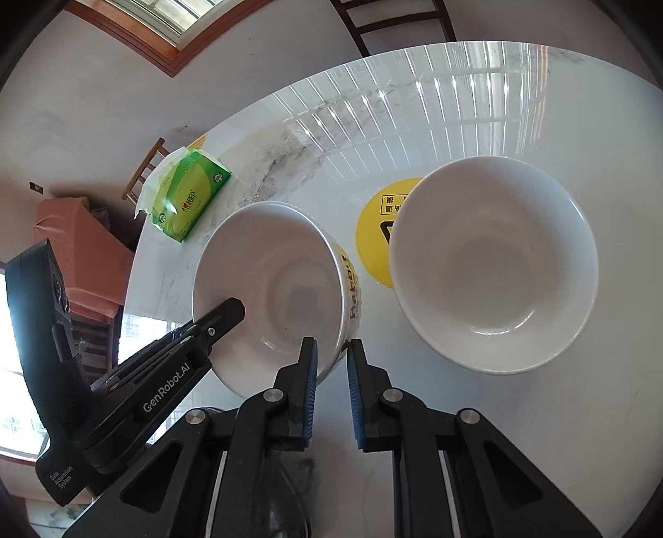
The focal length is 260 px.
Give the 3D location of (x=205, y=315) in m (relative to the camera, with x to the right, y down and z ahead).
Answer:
(-0.088, 0.024, 0.163)

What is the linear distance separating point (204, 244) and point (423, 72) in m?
0.374

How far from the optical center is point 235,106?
2.890 feet

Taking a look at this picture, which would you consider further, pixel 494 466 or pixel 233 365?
pixel 233 365

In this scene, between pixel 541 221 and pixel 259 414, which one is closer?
pixel 259 414

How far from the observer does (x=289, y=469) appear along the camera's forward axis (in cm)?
17.8

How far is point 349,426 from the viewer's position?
17.0 cm

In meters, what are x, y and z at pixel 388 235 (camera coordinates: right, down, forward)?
(0.046, -0.037, 0.198)

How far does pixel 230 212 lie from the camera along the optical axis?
0.309 metres

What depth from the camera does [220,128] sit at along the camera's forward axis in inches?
16.78

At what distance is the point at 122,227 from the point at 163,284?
7.703ft

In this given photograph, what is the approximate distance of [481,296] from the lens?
0.469 feet

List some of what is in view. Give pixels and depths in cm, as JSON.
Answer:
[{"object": "round yellow sticker", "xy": [377, 231], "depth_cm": 20.3}, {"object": "plain white ceramic bowl", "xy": [492, 265], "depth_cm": 14.1}]

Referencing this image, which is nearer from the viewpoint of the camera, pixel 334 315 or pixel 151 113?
pixel 334 315

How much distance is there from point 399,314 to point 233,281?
0.396 feet

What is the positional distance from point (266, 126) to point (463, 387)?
41.4cm

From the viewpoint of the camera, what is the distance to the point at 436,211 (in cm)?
13.5

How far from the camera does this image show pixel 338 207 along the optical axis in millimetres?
228
